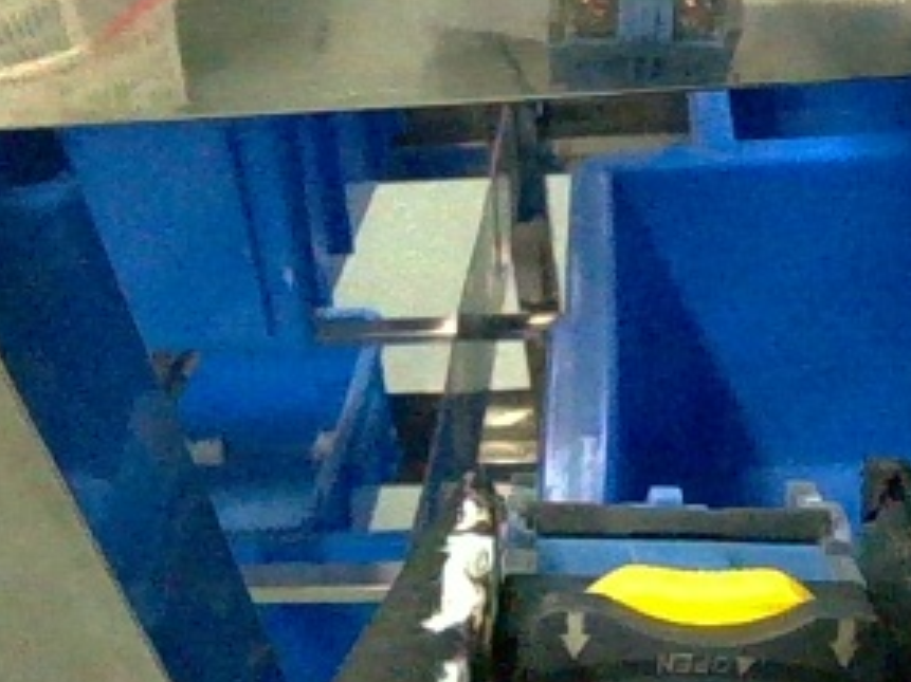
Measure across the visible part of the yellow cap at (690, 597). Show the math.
Physical size ≈ 1.5 cm
Edge pixels: (591, 595), (810, 601)
Size in pixels = √((810 - 591)² + (601 - 595)²) = 219 px
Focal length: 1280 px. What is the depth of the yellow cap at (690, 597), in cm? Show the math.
Depth = focal length × physical size / size in pixels = 1280 × 1.5 / 219 = 8.8 cm
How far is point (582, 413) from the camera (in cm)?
38.7
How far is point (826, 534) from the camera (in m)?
0.099
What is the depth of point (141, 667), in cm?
25.2
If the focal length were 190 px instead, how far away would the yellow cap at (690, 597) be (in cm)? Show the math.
Depth = focal length × physical size / size in pixels = 190 × 1.5 / 219 = 1.3 cm
